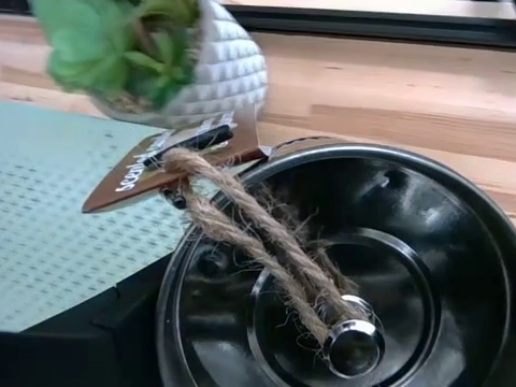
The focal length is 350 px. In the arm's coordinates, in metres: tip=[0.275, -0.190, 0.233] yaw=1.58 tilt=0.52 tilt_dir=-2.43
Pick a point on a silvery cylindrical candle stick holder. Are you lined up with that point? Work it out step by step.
Silvery cylindrical candle stick holder: at (382, 258)
Going straight down, the gripper lands at: (334, 255)
Offset right in the image ≈ 0.017 m
Offset up in the image ≈ 0.003 m
Image right, in the arm's axes = (cos(yaw), sin(yaw)) = (cos(1.58), sin(1.58)) = (-0.009, 1.000)
Image up, in the arm's axes = (-sin(yaw), cos(yaw)) = (-1.000, -0.009)
Move = offset right · image right + offset up · image up = 0.017 · (-0.009, 1.000) + 0.003 · (-1.000, -0.009) = (-0.003, 0.017) m
Target = tip + move = (0.275, -0.190) + (-0.003, 0.017) = (0.272, -0.173) m
Length of the move = √((-0.003)² + 0.017²) = 0.017 m
Lined up (within 0.02 m)? 0.017 < 0.02, so yes
